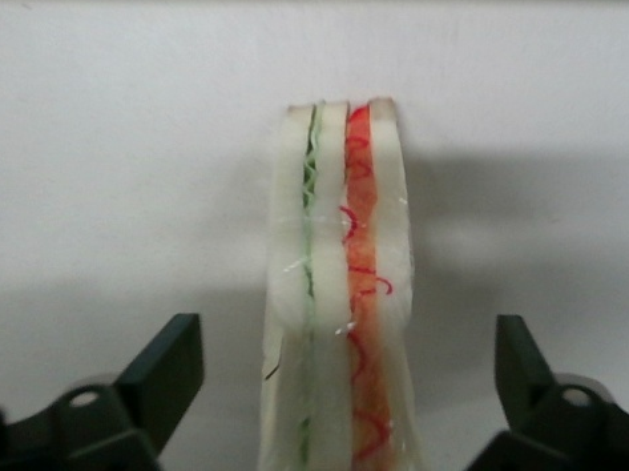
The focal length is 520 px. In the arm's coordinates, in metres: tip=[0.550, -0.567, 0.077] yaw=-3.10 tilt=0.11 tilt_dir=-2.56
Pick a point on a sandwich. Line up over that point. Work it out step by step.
Sandwich: pixel (342, 285)
Going straight down, the gripper lands at: (353, 323)
Gap right in the image ~ -0.003 m
Gap up in the image ~ 0.013 m
Image right, in the arm's axes = (cos(yaw), sin(yaw)) = (cos(-3.10), sin(-3.10)) = (-0.999, -0.042)
Image up, in the arm's axes = (-sin(yaw), cos(yaw)) = (0.042, -0.999)
Move = gap right * image right + gap up * image up = -0.003 * (-0.999, -0.042) + 0.013 * (0.042, -0.999) = (0.004, -0.013) m
Target = tip + move = (0.550, -0.567) + (0.004, -0.013) = (0.554, -0.580) m
Length of the move = sqrt(0.004**2 + (-0.013)**2) = 0.014 m
Already lined up (within 0.02 m)? 0.014 < 0.02, so yes
